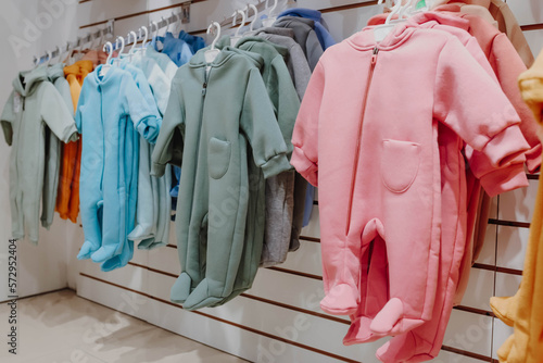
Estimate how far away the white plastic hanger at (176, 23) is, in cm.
231.6
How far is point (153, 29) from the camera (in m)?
2.371
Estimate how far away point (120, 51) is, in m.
2.184
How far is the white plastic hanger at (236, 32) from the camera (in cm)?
183.6
